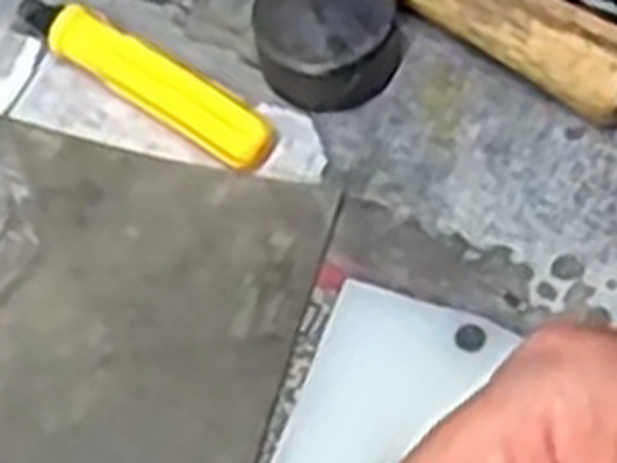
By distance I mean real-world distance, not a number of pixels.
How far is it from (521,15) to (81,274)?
135mm

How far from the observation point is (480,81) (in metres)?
0.425

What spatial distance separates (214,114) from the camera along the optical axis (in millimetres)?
412

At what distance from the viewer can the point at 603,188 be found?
0.408m

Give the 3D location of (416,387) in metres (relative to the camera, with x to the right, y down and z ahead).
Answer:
(0.026, 0.038, 0.377)

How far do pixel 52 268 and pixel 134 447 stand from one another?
0.056 m

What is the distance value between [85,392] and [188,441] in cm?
3.0

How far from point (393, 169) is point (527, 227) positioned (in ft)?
0.129

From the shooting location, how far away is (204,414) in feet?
1.258

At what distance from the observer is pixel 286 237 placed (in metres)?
0.407

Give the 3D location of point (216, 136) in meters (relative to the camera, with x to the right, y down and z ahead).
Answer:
(-0.024, -0.025, 0.412)

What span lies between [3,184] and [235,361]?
0.078 metres

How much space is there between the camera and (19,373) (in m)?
0.394

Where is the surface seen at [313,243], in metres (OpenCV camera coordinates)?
(0.001, 0.003, 0.406)

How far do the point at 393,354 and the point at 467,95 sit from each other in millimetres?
82

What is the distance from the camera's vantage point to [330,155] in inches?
16.54

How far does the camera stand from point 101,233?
0.412m

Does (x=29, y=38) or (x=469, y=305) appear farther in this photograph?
(x=29, y=38)

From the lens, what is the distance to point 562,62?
1.340ft

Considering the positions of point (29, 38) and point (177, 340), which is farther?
point (29, 38)

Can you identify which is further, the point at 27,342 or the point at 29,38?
the point at 29,38
